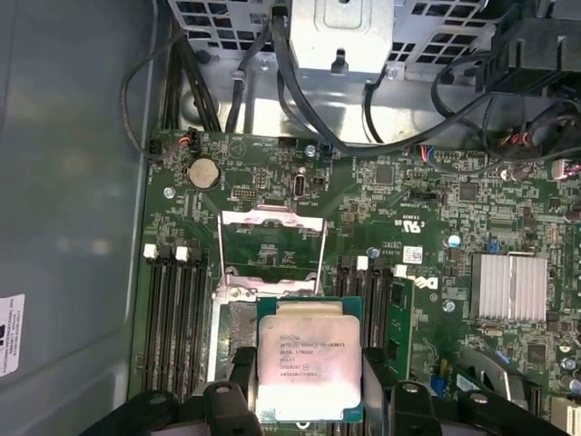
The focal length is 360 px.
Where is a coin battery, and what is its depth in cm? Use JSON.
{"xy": [202, 171], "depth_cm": 24.2}
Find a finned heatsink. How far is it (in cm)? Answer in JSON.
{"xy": [509, 286], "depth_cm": 23.0}
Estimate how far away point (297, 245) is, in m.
0.245
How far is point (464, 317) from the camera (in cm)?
24.1
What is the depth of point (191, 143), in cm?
23.4
